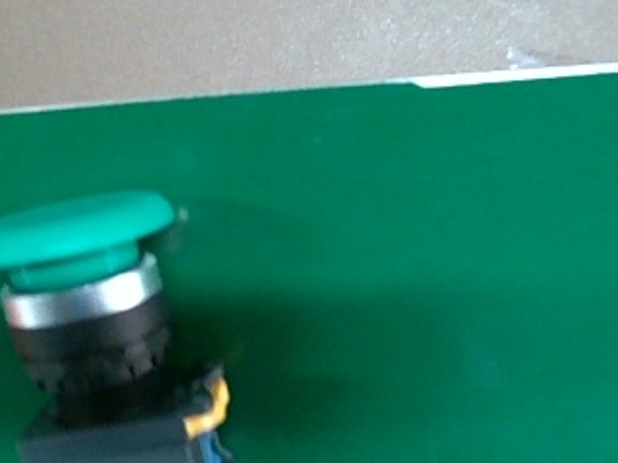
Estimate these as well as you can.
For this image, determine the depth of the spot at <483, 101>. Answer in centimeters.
Close to 15 cm.
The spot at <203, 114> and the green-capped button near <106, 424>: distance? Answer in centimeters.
Looks like 6 cm.
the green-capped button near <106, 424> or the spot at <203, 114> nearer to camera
Should be the green-capped button near <106, 424>.
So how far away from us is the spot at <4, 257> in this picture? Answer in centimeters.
About 14 cm.
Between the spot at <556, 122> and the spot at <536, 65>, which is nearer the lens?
That's the spot at <556, 122>.
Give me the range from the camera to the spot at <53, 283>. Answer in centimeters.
That's 14 cm.
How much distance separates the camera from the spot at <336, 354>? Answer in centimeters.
15 cm or so.
